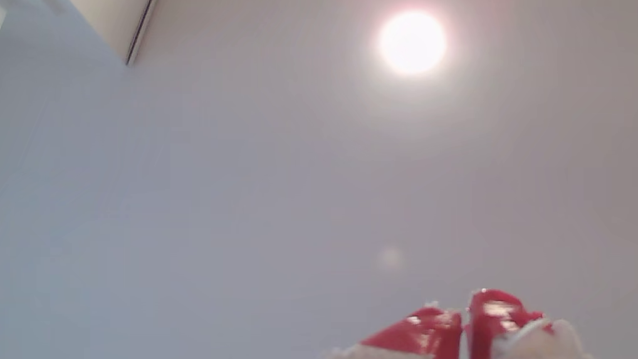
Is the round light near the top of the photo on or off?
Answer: On
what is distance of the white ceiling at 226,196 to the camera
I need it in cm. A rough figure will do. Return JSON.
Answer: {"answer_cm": 103}
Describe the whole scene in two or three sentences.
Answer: A plain, pale grey surface that looks like a ceiling fills most of the view, with a bright round light near the top. The corner of a pale, boxy object with a dark edge pokes in at the upper left. Blurry red and white parts, probably the gripper's fingers, show at the bottom right of centre.
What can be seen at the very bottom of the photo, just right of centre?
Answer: It is a pair of shiny red pieces with white parts, probably the gripper's fingers.
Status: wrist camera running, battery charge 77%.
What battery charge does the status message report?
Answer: 77%
